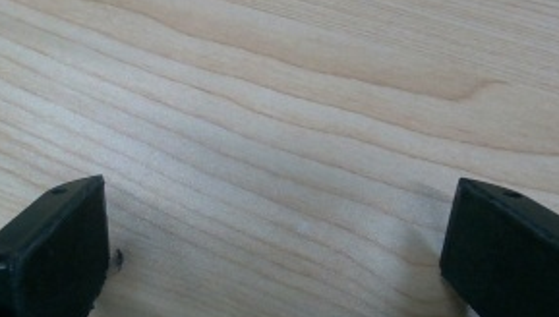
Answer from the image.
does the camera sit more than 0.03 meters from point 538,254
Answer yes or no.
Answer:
Yes
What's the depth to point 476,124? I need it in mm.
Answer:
128 millimeters
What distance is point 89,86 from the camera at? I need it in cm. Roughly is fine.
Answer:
12 centimeters
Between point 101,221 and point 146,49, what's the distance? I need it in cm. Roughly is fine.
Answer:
7 centimeters
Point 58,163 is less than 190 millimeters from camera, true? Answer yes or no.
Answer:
Yes
